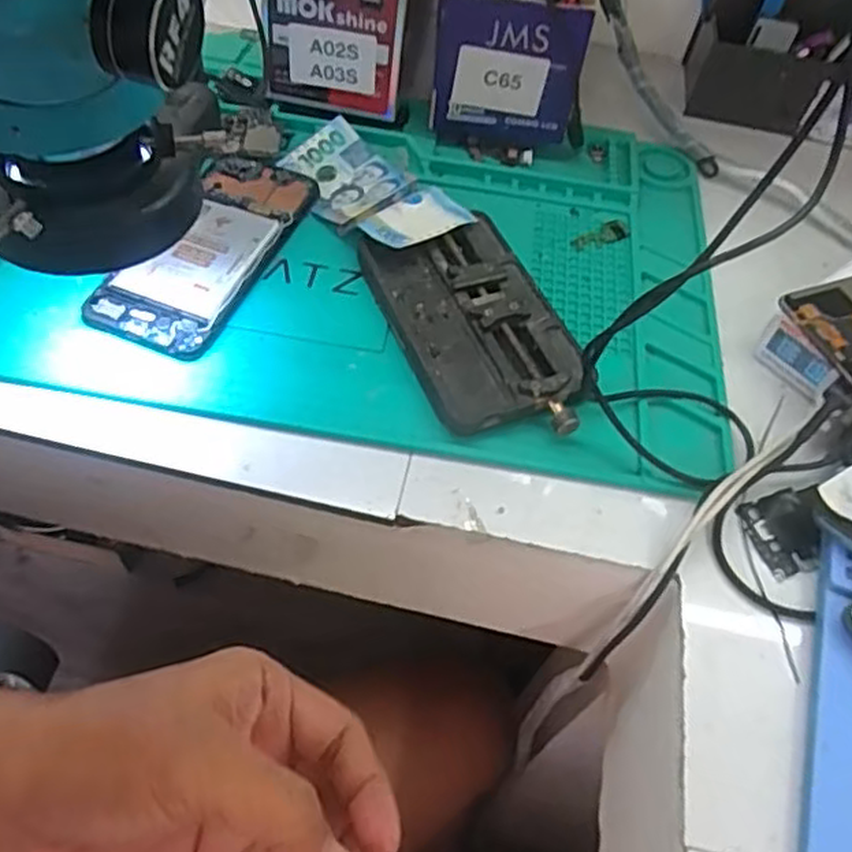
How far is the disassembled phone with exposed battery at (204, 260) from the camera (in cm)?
46.0
